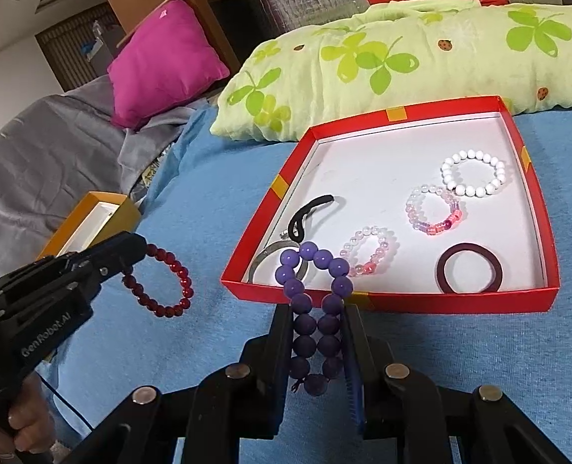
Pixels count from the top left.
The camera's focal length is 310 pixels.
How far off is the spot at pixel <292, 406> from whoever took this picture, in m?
Depth: 0.187 metres.
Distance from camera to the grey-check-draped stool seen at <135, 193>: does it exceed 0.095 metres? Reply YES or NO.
No grey-check-draped stool in view, so I can't say.
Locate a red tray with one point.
<408, 302>
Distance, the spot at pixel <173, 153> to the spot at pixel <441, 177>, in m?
Somewhere around 0.587 metres.
